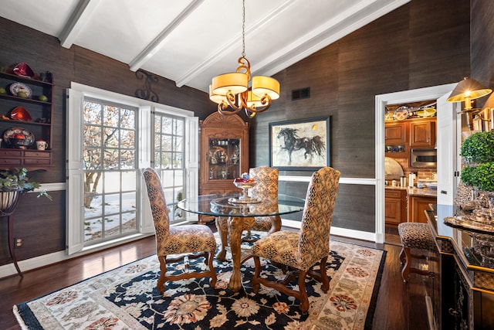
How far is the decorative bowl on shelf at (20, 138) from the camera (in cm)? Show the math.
Edge pixels: (2, 135), (34, 140)
Real size ~ 34.3 cm
Size in the image = sqrt((34 - 2)**2 + (140 - 135)**2) = 32 px
Focal length ~ 230 px
Distance from the camera = focal length * real size / size in the image = 230 * 34.3 / 32 = 246.5 cm
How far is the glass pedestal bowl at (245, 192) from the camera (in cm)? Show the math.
Edge pixels: (228, 200), (259, 200)
Real size ~ 33.3 cm
Size in the image = 259 - 228 = 31 px
Distance from the camera = focal length * real size / size in the image = 230 * 33.3 / 31 = 247.1 cm
